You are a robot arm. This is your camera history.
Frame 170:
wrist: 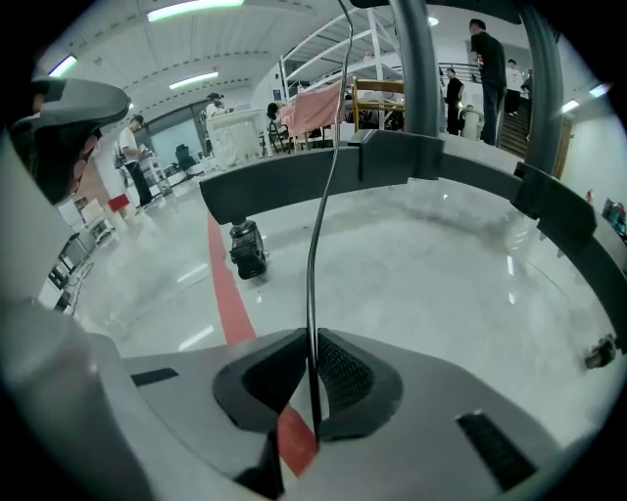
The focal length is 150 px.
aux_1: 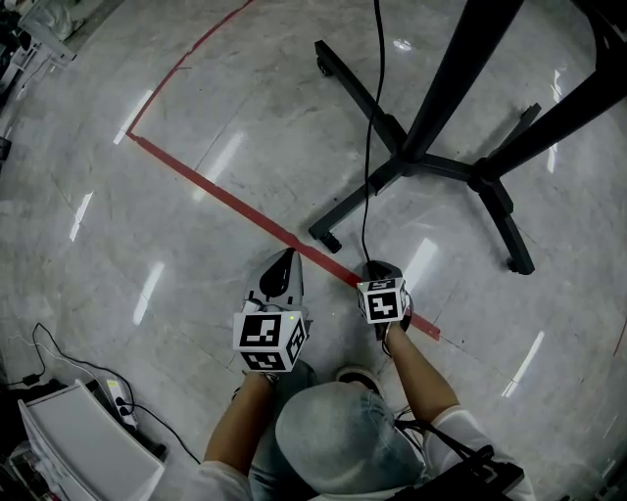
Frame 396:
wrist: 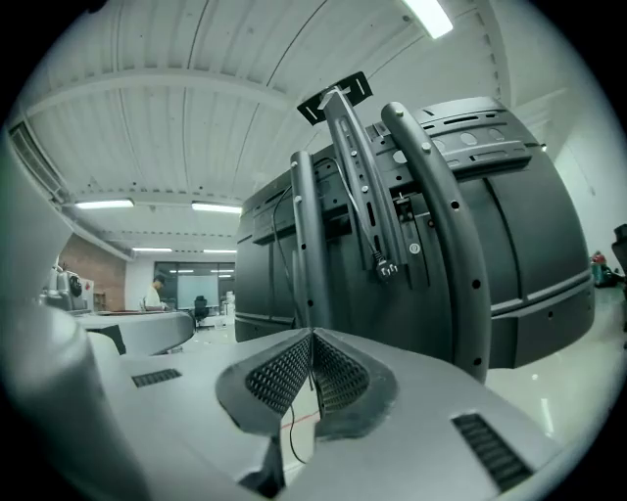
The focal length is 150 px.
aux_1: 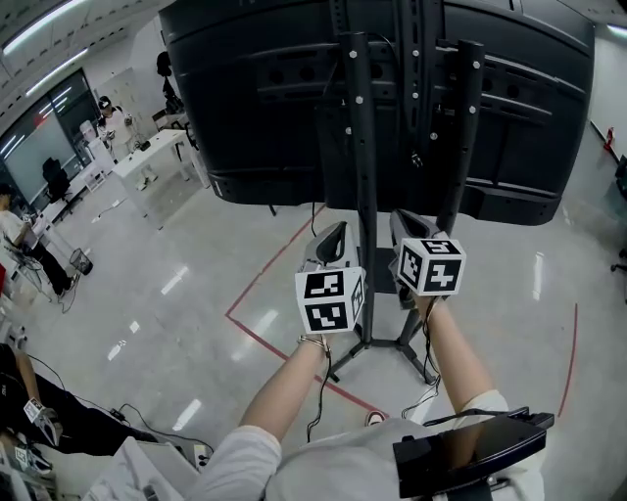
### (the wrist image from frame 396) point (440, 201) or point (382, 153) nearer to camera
point (440, 201)

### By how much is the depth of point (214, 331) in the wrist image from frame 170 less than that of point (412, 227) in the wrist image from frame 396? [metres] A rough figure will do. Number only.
0.09

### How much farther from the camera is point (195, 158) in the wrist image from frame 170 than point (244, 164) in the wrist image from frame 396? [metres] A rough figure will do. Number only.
1.61

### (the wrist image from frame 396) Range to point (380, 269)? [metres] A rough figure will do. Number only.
0.20

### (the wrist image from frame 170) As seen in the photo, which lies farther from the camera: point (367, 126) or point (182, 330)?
point (367, 126)

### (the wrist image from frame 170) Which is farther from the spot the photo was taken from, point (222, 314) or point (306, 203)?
point (306, 203)

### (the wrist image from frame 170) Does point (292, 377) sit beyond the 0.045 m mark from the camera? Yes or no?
yes

